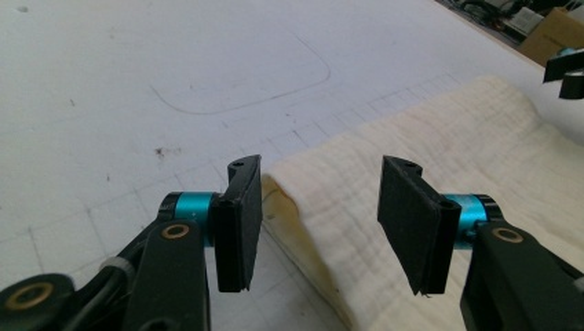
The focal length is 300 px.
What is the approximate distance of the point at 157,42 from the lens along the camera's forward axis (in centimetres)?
21.9

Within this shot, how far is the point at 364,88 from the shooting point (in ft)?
0.829

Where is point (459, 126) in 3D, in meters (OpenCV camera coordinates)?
(0.142, -0.033, 0.252)

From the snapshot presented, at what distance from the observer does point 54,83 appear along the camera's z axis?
16.9 centimetres

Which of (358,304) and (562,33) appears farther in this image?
(562,33)

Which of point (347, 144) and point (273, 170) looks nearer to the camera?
point (273, 170)

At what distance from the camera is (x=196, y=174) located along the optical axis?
15.5 centimetres

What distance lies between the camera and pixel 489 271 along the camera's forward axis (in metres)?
0.061

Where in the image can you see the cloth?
(426, 159)

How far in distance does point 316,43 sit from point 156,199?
211 mm

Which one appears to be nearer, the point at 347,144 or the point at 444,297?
the point at 444,297

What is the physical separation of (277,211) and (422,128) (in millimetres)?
145

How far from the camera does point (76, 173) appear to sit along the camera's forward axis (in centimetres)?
13.8

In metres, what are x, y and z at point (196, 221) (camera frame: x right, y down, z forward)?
(-0.024, 0.014, 0.074)

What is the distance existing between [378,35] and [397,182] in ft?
0.953

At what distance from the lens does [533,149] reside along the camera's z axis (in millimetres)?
264

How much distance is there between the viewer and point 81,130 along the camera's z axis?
15.4 cm

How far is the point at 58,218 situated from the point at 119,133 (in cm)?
5.3
